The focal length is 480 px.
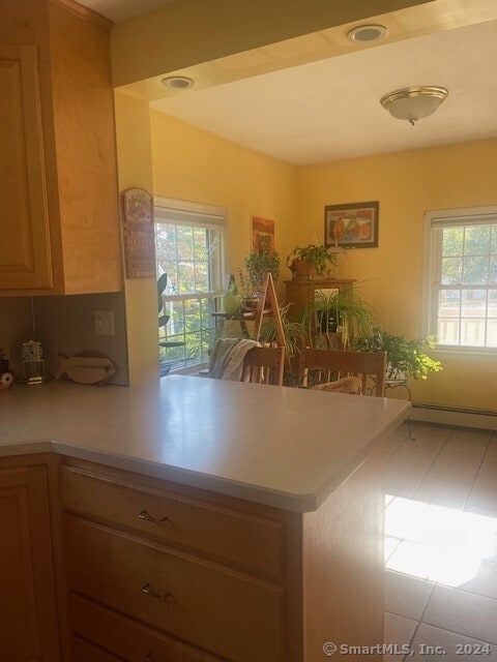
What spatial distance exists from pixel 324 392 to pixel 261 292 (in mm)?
1445

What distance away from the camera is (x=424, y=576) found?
2.19 m

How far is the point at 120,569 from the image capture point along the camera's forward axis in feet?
4.35

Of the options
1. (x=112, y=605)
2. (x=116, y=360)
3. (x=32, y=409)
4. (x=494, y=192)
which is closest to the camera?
(x=112, y=605)

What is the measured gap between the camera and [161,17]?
5.77ft

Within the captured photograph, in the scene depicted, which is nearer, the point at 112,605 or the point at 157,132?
the point at 112,605

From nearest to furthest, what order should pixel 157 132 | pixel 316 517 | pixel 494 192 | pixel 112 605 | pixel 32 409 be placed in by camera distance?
pixel 316 517
pixel 112 605
pixel 32 409
pixel 157 132
pixel 494 192

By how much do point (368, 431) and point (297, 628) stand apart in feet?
1.79

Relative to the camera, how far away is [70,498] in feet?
4.66

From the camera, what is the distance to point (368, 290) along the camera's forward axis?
4434 millimetres

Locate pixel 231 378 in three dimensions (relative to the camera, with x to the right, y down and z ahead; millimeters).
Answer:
(-82, 227, 2326)

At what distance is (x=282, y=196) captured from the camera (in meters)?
4.34

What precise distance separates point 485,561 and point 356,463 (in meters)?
1.55

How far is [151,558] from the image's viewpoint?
49.4 inches

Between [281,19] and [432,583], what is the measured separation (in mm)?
2310

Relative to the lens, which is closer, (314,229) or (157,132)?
(157,132)

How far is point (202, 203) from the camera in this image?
10.9 ft

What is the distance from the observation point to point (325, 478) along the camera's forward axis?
3.55ft

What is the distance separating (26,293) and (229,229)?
2036 mm

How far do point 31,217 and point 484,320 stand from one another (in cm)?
364

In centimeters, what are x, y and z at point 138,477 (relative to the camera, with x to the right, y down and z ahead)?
(-29, 38, 126)

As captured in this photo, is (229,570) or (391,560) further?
(391,560)

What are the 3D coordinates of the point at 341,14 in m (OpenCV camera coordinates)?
(0.28, -0.95, 1.45)
